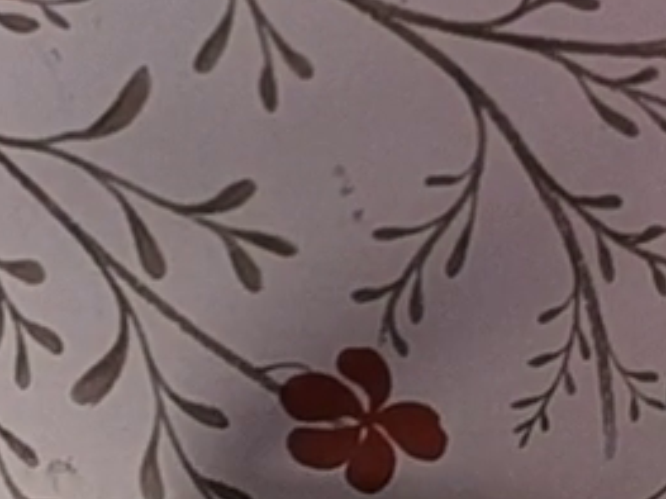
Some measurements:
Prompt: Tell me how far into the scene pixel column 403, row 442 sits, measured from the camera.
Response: It's 101 mm away.

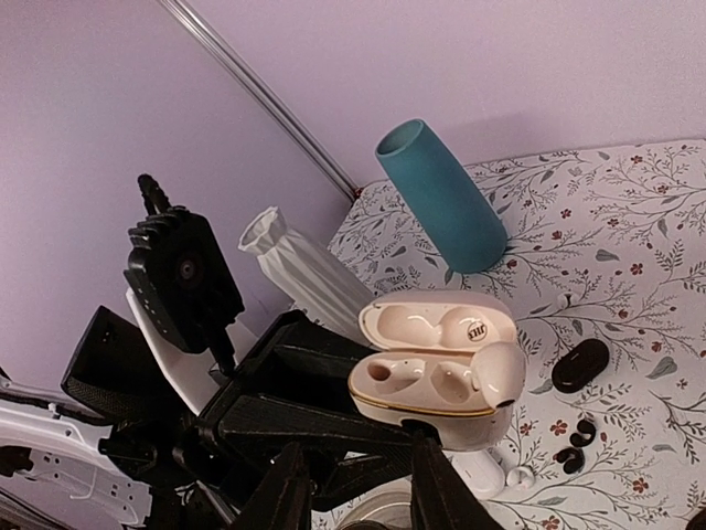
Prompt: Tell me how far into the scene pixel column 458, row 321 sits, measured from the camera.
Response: It's 114 mm away.

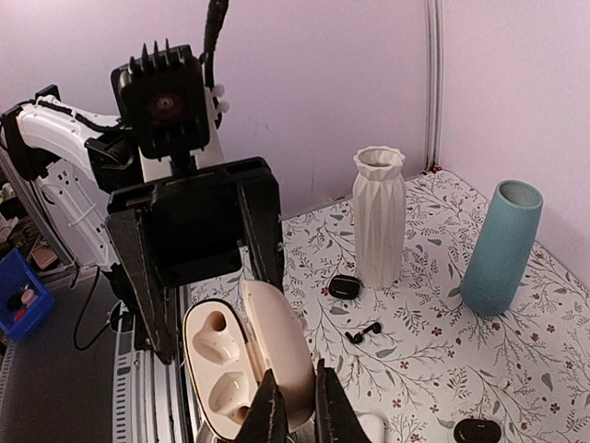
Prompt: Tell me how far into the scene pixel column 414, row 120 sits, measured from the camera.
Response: It's 761 mm away.

